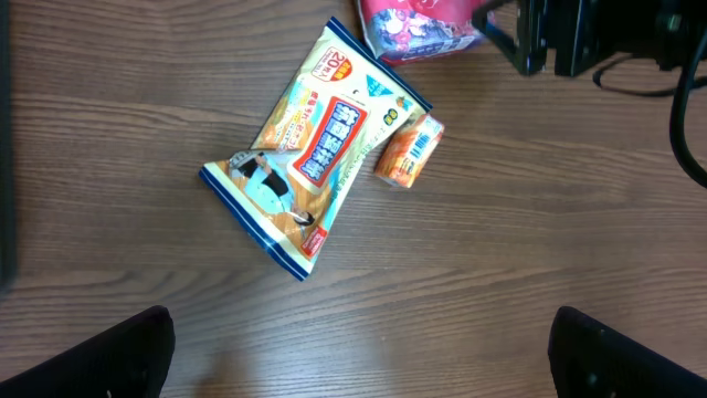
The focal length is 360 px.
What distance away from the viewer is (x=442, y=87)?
1.345ft

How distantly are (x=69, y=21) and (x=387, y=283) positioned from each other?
401mm

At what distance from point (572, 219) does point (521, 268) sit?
3.80 inches

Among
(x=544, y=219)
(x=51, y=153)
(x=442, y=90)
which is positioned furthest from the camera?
(x=544, y=219)

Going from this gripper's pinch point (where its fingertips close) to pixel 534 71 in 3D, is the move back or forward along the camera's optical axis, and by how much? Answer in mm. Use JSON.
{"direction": "forward", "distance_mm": 169}

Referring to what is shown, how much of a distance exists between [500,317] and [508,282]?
0.151 ft

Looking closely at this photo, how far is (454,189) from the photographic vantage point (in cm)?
42.3

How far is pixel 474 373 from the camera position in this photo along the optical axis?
1.476 ft

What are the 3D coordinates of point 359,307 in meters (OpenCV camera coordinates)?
(0.005, 0.122, 0.406)

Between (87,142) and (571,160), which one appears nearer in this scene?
(87,142)

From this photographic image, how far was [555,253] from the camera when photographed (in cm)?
46.5

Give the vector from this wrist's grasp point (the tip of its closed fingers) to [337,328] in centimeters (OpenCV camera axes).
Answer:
(-1.8, 11.1, 30.7)

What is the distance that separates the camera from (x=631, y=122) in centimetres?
48.0

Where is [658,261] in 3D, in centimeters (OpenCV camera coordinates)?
(43.7, 8.8, 50.9)

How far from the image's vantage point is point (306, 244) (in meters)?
0.336

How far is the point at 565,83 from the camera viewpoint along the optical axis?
44.9cm

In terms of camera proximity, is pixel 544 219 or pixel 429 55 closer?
pixel 429 55

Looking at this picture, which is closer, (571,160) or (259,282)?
(259,282)

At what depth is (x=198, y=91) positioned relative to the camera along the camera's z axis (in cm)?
34.9

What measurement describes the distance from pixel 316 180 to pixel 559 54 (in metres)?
0.219

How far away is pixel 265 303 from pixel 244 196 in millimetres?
126

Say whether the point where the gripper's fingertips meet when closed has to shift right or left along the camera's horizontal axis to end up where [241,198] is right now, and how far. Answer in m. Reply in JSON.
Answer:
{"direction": "left", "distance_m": 0.103}

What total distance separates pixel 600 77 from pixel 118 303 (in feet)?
2.030

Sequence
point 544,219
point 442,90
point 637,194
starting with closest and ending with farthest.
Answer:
point 442,90 → point 544,219 → point 637,194

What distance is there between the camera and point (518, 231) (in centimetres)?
44.9

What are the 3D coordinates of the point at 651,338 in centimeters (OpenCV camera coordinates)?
(43.1, 20.1, 51.6)

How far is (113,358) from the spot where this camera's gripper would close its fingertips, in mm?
54
